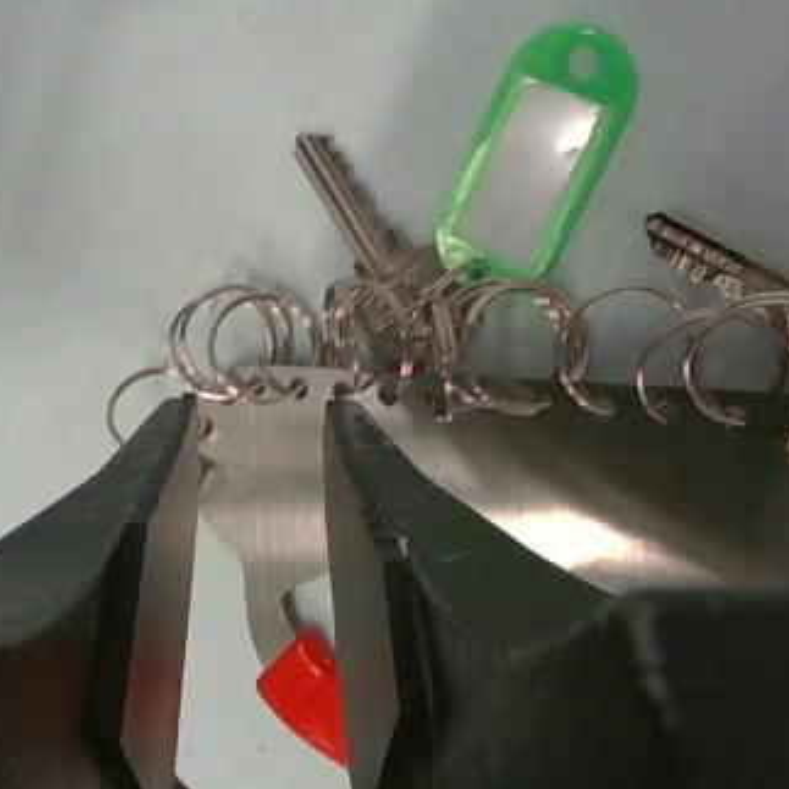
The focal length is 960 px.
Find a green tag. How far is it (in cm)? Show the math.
Position in the image: (563, 101)
Edges: (481, 267), (600, 29)
Apparent span = √((600 − 481)² + (267 − 29)²) = 266 px
Actual span ≈ 4.5 cm
Depth = focal length × actual span ÷ apparent span = 960 × 4.5 ÷ 266 = 16.2 cm
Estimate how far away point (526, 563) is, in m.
0.09
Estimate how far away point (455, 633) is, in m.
0.06
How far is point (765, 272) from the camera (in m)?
0.15
